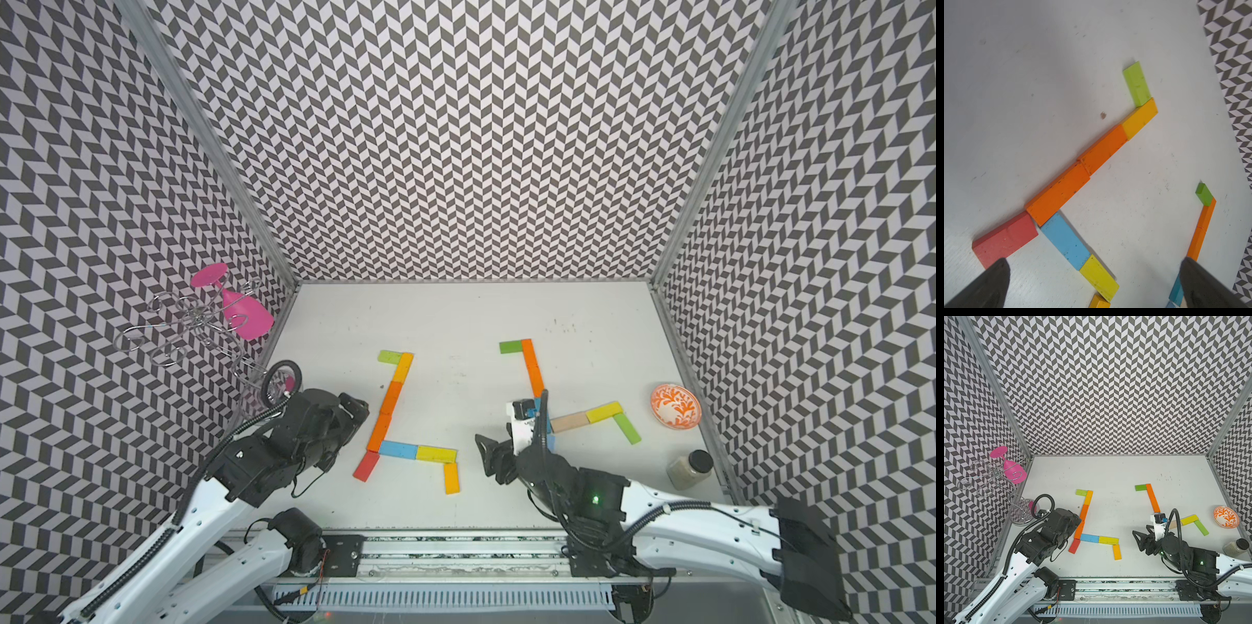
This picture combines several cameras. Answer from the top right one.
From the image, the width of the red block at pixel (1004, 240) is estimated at 3 cm.
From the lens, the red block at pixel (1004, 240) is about 19 cm away.
